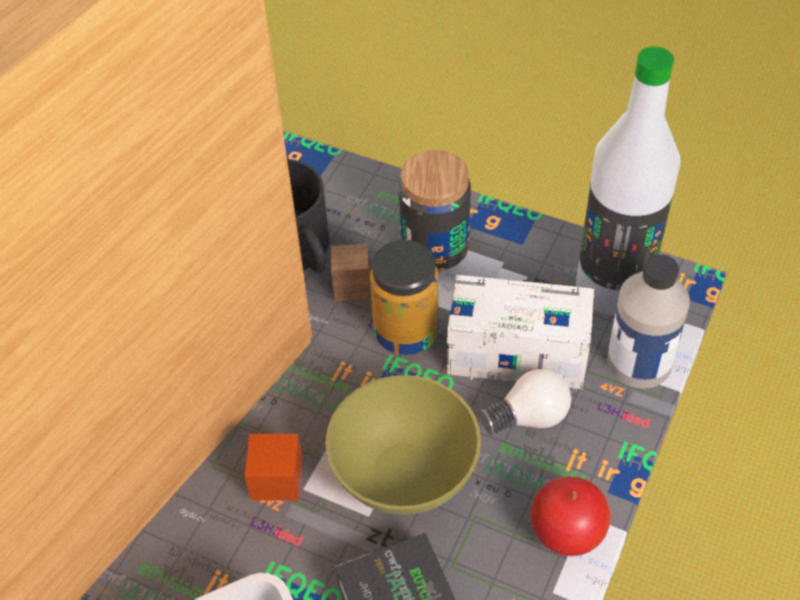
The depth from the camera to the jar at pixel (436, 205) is one thousand one hundred fifty-one millimetres.
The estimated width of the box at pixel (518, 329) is one hundred twenty-eight millimetres.
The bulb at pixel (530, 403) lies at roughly one thousand seventy-eight millimetres from the camera.
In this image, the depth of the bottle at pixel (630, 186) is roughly one thousand forty-six millimetres.
